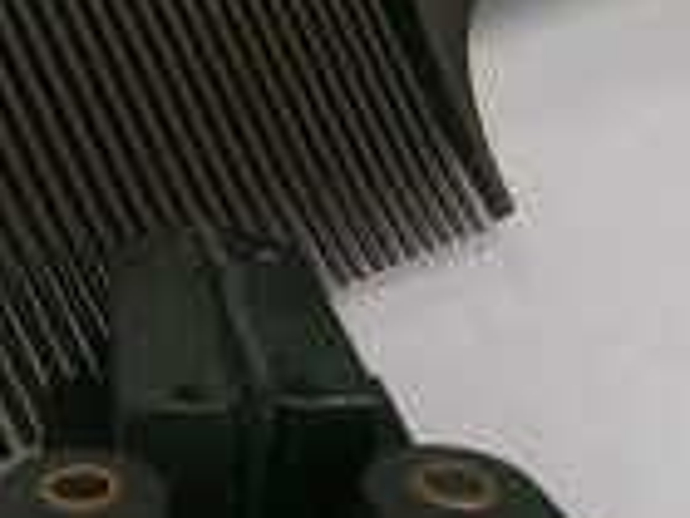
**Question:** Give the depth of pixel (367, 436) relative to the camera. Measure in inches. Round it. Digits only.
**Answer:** 3

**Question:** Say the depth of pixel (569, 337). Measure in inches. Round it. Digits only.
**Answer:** 6

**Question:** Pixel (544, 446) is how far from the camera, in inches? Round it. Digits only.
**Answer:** 5

